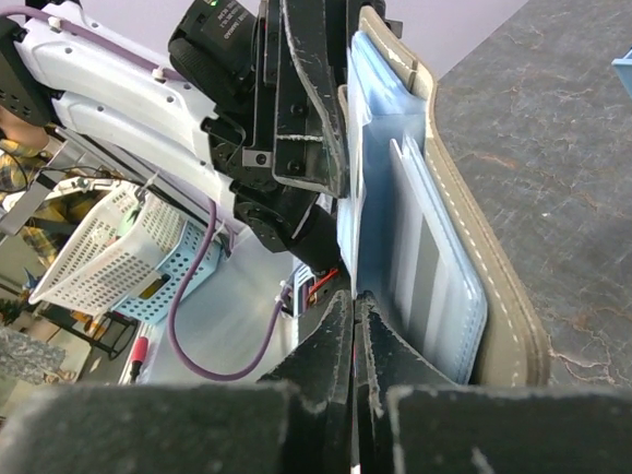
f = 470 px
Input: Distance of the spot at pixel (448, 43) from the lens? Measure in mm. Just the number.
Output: 706
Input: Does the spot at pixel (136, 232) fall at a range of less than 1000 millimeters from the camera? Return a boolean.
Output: True
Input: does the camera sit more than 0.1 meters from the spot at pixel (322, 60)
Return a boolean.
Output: True
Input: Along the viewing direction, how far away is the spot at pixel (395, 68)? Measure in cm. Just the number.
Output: 15.2
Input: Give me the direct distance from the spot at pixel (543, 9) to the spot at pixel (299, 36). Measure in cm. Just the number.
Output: 48.1
